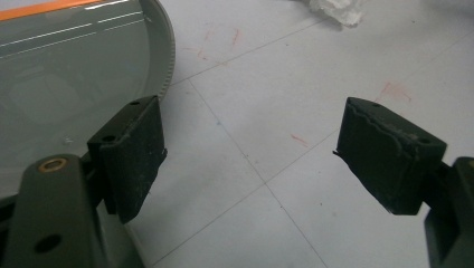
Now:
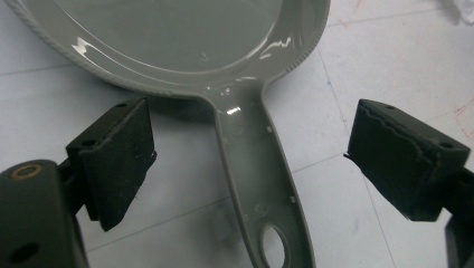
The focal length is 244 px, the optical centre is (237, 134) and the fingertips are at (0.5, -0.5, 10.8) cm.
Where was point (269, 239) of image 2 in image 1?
out of view
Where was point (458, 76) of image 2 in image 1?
[360, 73]
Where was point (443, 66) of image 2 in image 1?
[341, 69]
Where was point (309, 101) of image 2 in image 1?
[199, 149]
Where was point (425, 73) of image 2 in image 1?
[324, 81]
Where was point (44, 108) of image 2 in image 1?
out of view
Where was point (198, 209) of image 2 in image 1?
out of view
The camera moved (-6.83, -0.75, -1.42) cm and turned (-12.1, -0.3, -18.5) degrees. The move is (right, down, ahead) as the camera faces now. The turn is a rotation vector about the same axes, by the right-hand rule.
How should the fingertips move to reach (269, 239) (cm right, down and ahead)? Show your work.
Match in image 1: out of view, so can't triangulate
Estimated depth ≈ 13.9 cm
Right of the camera = (x − centre x) × depth / focal length = (269 − 237) × 13.9 / 244 = 1.8 cm
Down from the camera = (y − centre y) × depth / focal length = (239 − 134) × 13.9 / 244 = 6.0 cm
From the fingertips = (right, down, depth) − fingertips = (1.8, 6.0, 13.9) − (0.5, -0.5, 10.8) = (1.3, 6.5, 3.1) cm
Between the fingers? no
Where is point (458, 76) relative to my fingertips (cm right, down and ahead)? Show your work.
Match in image 1: (360, 73)
Lens distortion: small
Corrected for the turn = (360, 73) rotated by (12.1, 0.3, 18.5) degrees = (391, 62)
Shift in x = 391 − 458 = -67 px
Pixels from centre = 391 − 237 = 154 px
Depth = (focal length × move right − pixels from centre × move ahead) / shift = (244 × (-6.83) − 154 × (-1.42)) / (-67) = (-1666.52 − (-218.68)) / (-67) = -1447.84 / (-67) = 21.6 cm
Right of the camera ≈ 19.9 cm
Down from the camera ≈ -5.2 cm
From the fingertips = (right, down, depth) − fingertips = (19.9, -5.2, 21.6) − (0.5, -0.5, 10.8) = (19.4, -4.7, 10.8) cm
Between the fingers? no
